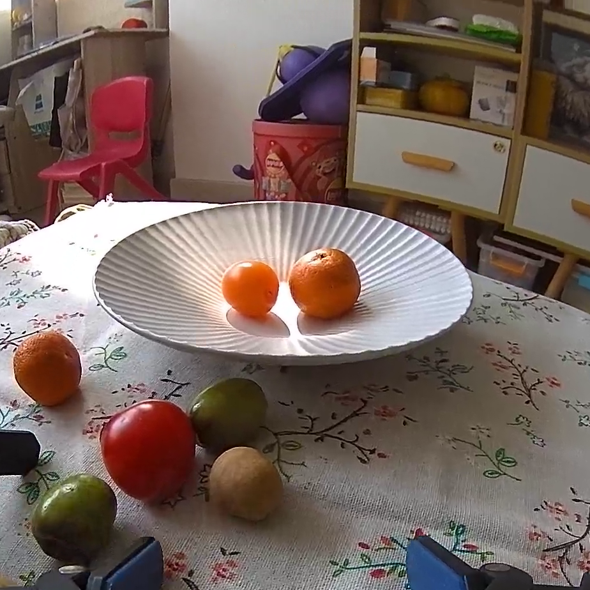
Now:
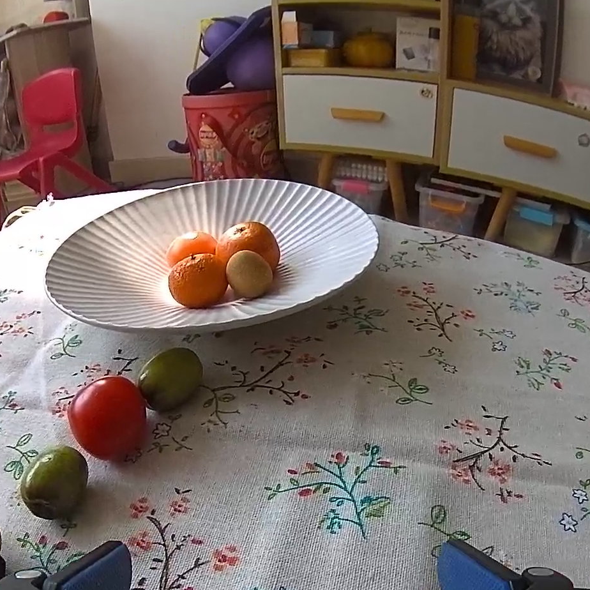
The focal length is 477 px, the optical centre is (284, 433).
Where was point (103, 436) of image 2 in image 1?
[140, 470]
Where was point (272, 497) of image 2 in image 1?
[339, 574]
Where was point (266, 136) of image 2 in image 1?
[333, 173]
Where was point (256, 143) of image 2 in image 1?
[322, 179]
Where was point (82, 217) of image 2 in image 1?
[141, 220]
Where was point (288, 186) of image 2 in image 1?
[371, 218]
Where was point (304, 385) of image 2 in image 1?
[381, 442]
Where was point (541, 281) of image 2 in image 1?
out of view
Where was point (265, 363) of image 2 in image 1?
[337, 410]
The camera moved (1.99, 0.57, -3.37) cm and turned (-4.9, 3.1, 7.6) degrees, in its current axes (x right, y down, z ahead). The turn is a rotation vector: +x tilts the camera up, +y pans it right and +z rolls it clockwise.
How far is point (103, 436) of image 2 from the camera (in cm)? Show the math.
In image 1: (140, 470)
Lens distortion: too large to triangulate
Depth by eye ≈ 19.6 cm
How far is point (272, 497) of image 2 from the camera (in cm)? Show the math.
In image 1: (339, 574)
Lens distortion: small
Corrected for the turn = (339, 574) rotated by (4.9, -3.1, -7.6) degrees = (327, 524)
Parallax in x = 327 − 272 = 55 px
Pixels from centre = 327 − 284 = 43 px
Depth = (focal length × move right − pixels from centre × move ahead) / parallax = (477 × 1.99 − 43 × (-3.37)) / 55 = (949.23 − (-144.91)) / 55 = 1094.14 / 55 = 19.9 cm
